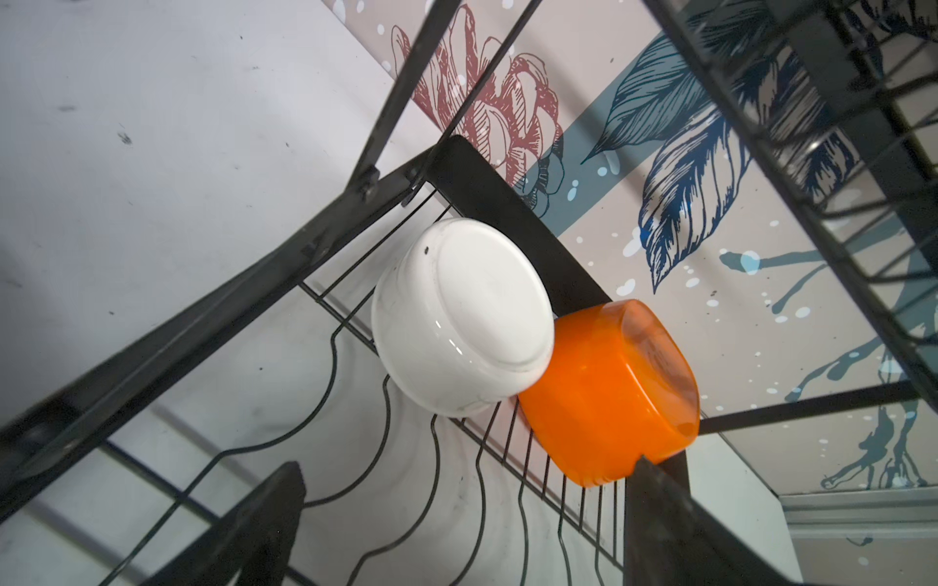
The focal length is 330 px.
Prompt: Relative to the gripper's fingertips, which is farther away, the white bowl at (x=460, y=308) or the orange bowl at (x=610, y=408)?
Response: orange bowl

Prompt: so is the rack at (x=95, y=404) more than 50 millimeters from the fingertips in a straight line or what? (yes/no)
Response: Yes.

